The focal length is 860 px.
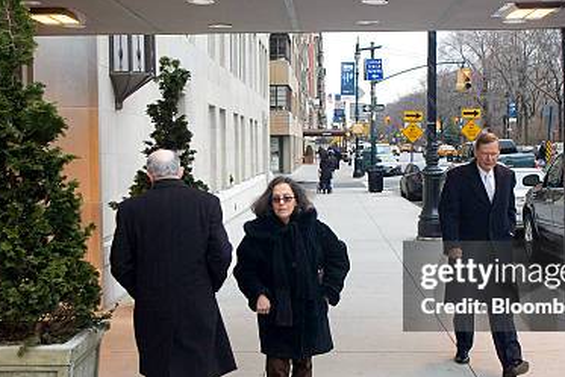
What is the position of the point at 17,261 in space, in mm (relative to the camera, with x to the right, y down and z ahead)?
(-1488, 408, 4904)

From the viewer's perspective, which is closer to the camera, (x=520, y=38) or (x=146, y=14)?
(x=146, y=14)

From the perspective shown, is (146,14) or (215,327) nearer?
(215,327)

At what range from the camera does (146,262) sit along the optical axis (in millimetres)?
4853

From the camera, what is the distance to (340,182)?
45597 mm

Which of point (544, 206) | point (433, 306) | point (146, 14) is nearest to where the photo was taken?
point (146, 14)

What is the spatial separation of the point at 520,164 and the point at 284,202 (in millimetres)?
19684

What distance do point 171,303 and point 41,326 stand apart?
0.87 metres

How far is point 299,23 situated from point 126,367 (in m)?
3.97

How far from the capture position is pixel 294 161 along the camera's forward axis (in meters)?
66.7

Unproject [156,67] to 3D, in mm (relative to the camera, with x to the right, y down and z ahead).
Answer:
(-1871, -1807, 12895)

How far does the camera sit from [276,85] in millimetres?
56560

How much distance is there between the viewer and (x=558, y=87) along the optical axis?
198ft

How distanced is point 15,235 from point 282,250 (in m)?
1.54

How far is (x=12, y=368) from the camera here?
485cm

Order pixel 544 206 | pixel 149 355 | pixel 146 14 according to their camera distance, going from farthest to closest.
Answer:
1. pixel 544 206
2. pixel 146 14
3. pixel 149 355

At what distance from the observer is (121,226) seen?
4885 mm

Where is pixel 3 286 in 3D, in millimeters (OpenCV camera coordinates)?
(-1562, 552, 4900)

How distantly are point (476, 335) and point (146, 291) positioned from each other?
4.61 metres

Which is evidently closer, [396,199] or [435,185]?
[435,185]

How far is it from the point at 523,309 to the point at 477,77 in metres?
61.9

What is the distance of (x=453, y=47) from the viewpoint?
70.1 metres

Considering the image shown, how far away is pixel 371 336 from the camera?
844 cm
